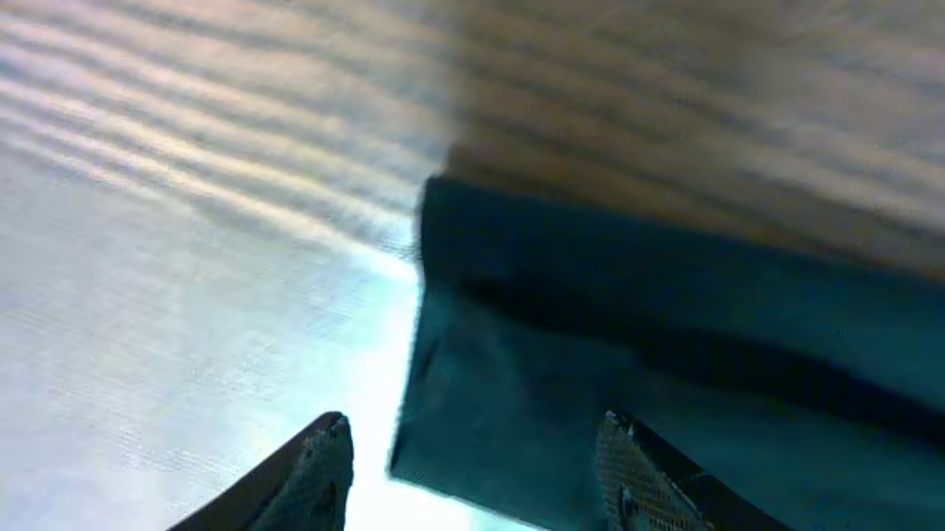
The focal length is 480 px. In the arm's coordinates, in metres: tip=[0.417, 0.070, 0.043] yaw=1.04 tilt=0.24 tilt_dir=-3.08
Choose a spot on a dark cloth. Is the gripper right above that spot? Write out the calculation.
Dark cloth: at (765, 348)
Spot straight below the gripper: (496, 336)
Offset right in the picture ≈ 0.075 m
Offset up in the picture ≈ 0.003 m
Picture right, in the arm's axes = (cos(yaw), sin(yaw)) = (cos(1.04), sin(1.04)) = (0.506, 0.862)
Picture up, in the arm's axes = (-sin(yaw), cos(yaw)) = (-0.862, 0.506)
Move = offset right × picture right + offset up × picture up = 0.075 × (0.506, 0.862) + 0.003 × (-0.862, 0.506) = (0.035, 0.066) m
Goal = tip + move = (0.417, 0.070) + (0.035, 0.066) = (0.452, 0.136) m
Length of the move = √(0.035² + 0.066²) = 0.075 m
Lined up (within 0.02 m)? 0.075 ≥ 0.02, so no
